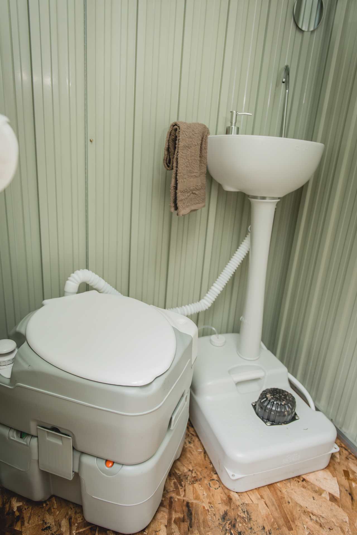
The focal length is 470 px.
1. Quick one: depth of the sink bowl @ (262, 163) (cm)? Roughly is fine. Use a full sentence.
The sink bowl @ (262, 163) lies at roughly 129 centimeters from the camera.
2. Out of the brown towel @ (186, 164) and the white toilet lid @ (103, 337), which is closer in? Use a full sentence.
Comparing how far the brown towel @ (186, 164) and the white toilet lid @ (103, 337) are from the camera, the nearer is the white toilet lid.
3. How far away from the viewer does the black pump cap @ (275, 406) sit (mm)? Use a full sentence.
From where the picture was taken, the black pump cap @ (275, 406) is about 1370 millimeters away.
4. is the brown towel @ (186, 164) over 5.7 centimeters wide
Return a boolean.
true
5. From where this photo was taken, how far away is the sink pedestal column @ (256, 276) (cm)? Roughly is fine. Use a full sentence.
The range from the camera to the sink pedestal column @ (256, 276) is 150 centimeters.
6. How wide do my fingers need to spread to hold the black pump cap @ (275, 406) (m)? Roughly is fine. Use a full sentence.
For the black pump cap @ (275, 406), the width is 0.12 meters.
